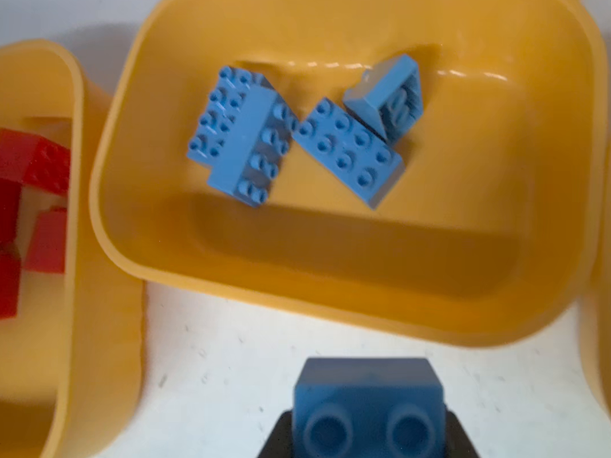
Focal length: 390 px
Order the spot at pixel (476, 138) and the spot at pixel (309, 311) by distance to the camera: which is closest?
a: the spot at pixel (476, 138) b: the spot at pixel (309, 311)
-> b
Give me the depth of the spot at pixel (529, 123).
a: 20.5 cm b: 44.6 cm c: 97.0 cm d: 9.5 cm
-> a
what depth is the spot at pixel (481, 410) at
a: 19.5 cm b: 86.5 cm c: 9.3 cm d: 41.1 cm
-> a
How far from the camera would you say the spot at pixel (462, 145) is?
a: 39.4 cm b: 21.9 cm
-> b
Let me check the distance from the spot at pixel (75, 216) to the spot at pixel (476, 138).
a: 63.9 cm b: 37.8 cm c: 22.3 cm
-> c
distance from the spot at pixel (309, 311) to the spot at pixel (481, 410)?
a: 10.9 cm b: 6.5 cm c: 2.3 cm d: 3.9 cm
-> a
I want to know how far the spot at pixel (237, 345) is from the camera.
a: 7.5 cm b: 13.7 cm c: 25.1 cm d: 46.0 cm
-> c
